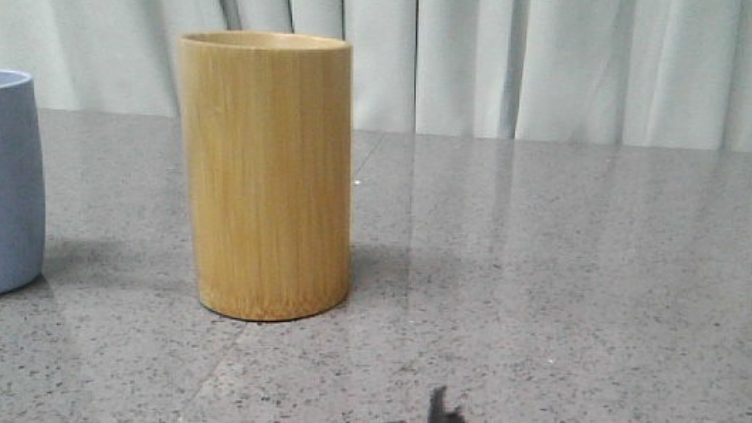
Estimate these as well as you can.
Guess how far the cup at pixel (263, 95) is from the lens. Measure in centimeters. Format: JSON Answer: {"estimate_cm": 30.4}
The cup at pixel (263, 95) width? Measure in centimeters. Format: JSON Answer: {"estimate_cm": 7.6}
